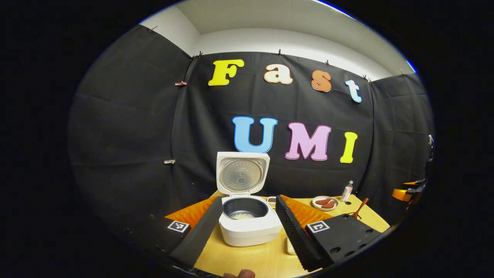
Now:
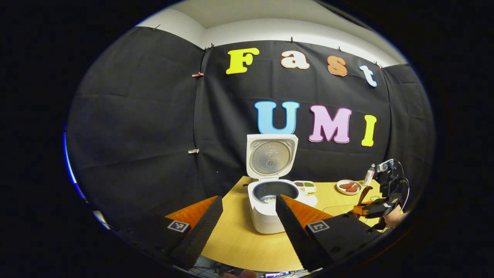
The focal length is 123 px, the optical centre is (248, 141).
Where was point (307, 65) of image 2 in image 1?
[290, 80]
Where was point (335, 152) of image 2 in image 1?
[312, 169]
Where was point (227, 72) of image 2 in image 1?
[209, 83]
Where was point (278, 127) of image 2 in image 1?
[254, 143]
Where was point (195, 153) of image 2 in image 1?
[171, 164]
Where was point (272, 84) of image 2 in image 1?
[252, 99]
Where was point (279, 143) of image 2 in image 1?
[250, 162]
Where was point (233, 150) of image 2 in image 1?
[208, 164]
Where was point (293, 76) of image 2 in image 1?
[275, 91]
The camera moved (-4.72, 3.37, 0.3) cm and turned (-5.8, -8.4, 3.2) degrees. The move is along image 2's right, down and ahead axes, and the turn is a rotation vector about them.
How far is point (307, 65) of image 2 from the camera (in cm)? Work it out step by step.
Same point in image 1: (290, 80)
Lens distortion: too large to triangulate
Depth by eye ≈ 72.7 cm
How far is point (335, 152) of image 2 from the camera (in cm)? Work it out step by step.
Same point in image 1: (312, 169)
Lens distortion: too large to triangulate
Depth by eye ≈ 77.0 cm
